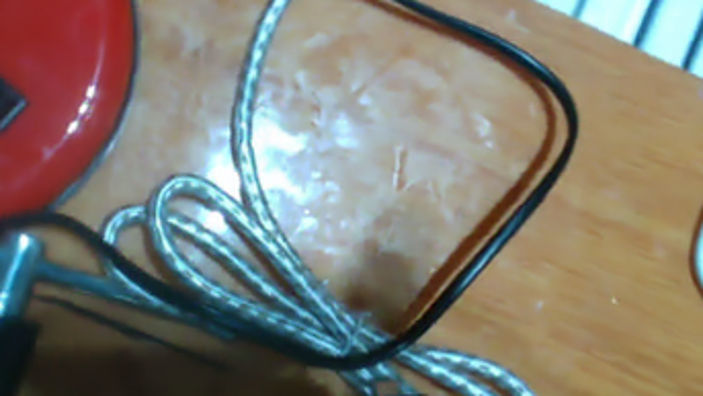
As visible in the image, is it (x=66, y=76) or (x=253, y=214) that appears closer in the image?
(x=66, y=76)

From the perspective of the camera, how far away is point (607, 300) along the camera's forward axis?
1.146ft

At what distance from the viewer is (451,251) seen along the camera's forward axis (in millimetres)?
339

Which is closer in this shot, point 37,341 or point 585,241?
point 37,341

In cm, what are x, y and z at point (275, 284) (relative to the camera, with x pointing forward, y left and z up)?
(32.0, 2.6, -3.0)

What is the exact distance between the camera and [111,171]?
0.317 m

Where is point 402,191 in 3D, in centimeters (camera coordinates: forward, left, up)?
(33.7, -1.8, 0.2)

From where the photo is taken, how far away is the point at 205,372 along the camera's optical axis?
1.048 ft

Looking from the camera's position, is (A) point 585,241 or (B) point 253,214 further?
(A) point 585,241

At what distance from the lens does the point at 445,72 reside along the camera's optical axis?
34.3cm

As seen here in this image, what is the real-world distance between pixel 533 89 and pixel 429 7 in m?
0.050

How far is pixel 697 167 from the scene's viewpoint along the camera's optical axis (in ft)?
1.179

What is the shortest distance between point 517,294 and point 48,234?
16.8 cm

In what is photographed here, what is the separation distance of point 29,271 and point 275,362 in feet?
0.301

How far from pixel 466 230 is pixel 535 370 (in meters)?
0.056

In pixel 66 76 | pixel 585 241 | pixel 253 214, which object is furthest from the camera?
pixel 585 241

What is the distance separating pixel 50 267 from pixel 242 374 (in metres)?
0.078

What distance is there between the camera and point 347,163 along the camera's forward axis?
33.4 cm

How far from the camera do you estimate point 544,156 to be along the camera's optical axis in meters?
0.348

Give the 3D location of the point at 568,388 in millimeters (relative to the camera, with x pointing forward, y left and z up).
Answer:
(344, -78, -69)

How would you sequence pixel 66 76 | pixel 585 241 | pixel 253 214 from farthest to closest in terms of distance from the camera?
1. pixel 585 241
2. pixel 253 214
3. pixel 66 76

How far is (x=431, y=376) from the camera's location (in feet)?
1.057

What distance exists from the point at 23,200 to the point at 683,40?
248 millimetres
